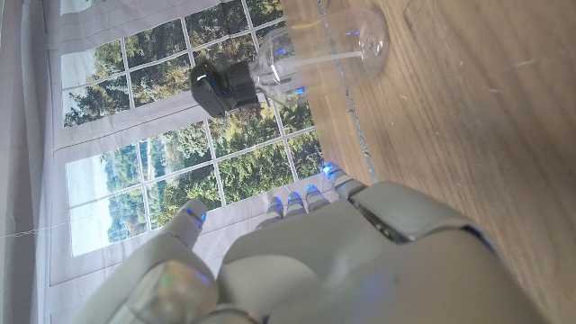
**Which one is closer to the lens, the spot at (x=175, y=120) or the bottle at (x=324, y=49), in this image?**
the bottle at (x=324, y=49)

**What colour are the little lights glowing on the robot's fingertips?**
Blue

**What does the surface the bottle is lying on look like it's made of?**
Wood, or a wood-look material

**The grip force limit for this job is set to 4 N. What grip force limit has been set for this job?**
The grip force limit for this job is 4 N.

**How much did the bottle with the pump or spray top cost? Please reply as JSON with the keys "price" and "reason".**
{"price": null, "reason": "The photo can't show what the bottle cost."}

